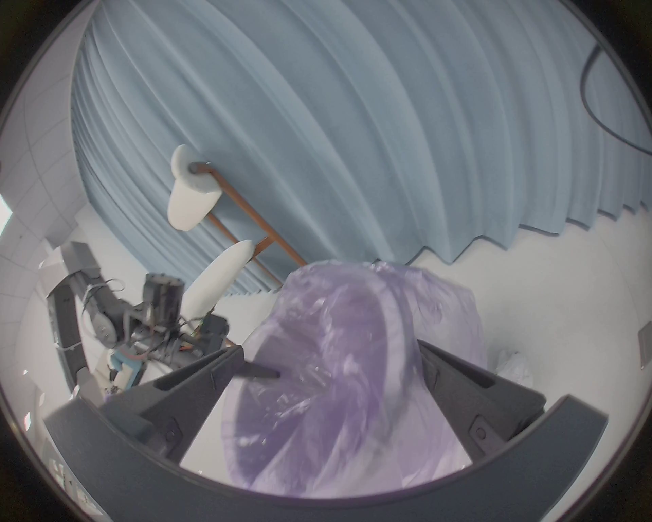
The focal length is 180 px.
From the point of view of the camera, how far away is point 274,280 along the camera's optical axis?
0.954m

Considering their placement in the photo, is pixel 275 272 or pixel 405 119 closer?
pixel 405 119

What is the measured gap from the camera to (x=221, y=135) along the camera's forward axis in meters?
0.474

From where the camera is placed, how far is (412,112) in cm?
27.5

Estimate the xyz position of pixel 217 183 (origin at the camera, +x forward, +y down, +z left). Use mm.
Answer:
(451, -233, 325)

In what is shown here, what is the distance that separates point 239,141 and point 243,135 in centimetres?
14.6

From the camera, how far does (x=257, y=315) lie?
3.368ft

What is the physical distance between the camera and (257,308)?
3.551 feet

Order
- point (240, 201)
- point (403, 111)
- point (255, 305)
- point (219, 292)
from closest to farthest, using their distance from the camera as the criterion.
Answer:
1. point (403, 111)
2. point (219, 292)
3. point (240, 201)
4. point (255, 305)

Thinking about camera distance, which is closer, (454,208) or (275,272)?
(454,208)

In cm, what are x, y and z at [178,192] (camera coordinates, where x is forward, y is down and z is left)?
(53.9, -27.0, 57.6)

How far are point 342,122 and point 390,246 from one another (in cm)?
38.6

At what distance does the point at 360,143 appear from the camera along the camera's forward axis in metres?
0.384

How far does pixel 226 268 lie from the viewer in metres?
0.437

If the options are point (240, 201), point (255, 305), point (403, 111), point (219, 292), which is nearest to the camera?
point (403, 111)

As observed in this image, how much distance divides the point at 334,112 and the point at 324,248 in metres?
0.525

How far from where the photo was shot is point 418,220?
1.768 feet

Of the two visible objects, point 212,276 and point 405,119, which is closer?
point 405,119

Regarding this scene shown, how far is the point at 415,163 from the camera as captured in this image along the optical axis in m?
0.386

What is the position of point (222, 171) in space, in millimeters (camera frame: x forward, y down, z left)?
(532, -320, 367)

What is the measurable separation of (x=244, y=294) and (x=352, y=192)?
1.158 m

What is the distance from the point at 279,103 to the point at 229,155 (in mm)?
259

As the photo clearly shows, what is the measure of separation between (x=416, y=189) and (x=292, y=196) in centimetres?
36.9
